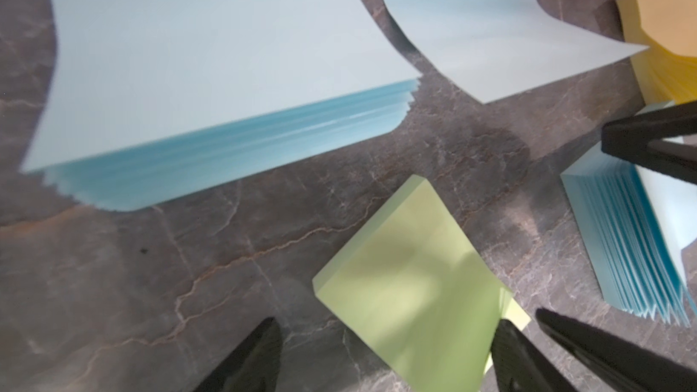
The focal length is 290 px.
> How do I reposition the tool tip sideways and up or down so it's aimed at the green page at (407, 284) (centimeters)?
0.9 cm to the right, then 0.8 cm up.
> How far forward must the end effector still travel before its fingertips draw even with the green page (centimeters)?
~1.3 cm.
